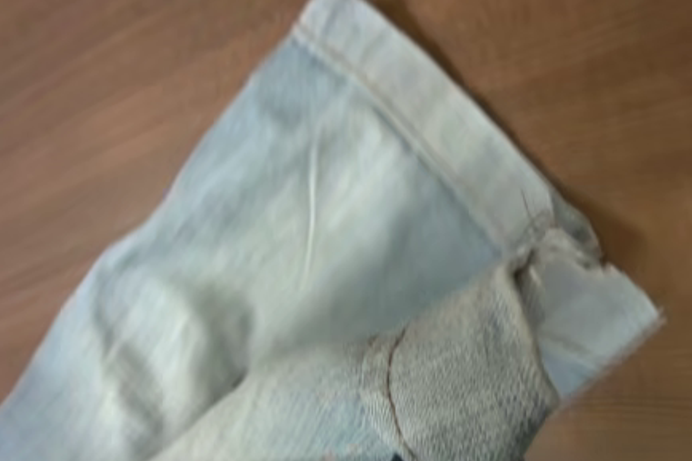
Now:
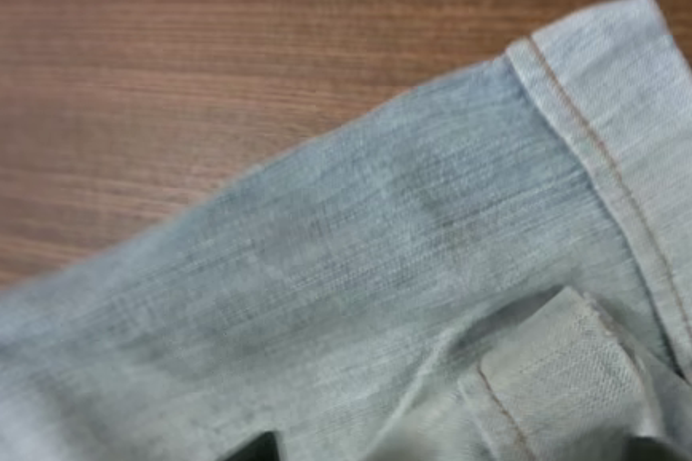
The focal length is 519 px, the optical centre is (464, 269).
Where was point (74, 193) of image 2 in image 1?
[104, 223]
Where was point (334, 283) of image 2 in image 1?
[227, 197]
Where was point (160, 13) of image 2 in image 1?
[101, 112]
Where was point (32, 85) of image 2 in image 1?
[60, 181]
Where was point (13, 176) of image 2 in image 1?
[73, 231]
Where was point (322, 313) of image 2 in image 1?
[229, 214]
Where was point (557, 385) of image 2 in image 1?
[324, 189]
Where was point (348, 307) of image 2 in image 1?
[238, 205]
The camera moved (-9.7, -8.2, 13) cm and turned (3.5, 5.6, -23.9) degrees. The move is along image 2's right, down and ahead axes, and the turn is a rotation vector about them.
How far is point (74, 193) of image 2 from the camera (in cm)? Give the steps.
Match in image 1: (104, 223)
Lens distortion: small
Corrected for the turn = (104, 223) rotated by (-3.5, -5.6, 23.9) degrees = (77, 91)
Disparity in y = 91 − 193 = -102 px
Pixels from centre = 91 − 269 = -178 px
Depth = (focal length × move down − pixels from centre × move ahead) ÷ disparity = (519 × (-8.2) − (-178) × 13) ÷ (-102) = (-4255.8 − (-2314)) ÷ (-102) = -1941.8 ÷ (-102) = 19.0 cm
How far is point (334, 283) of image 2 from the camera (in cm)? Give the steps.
Match in image 1: (227, 197)
Lens distortion: small
Corrected for the turn = (227, 197) rotated by (-3.5, -5.6, 23.9) degrees = (213, 122)
Disparity in y = 122 − 283 = -161 px
Pixels from centre = 122 − 269 = -147 px
Depth = (focal length × move down − pixels from centre × move ahead) ÷ disparity = (519 × (-8.2) − (-147) × 13) ÷ (-161) = (-4255.8 − (-1911)) ÷ (-161) = -2344.8 ÷ (-161) = 14.6 cm
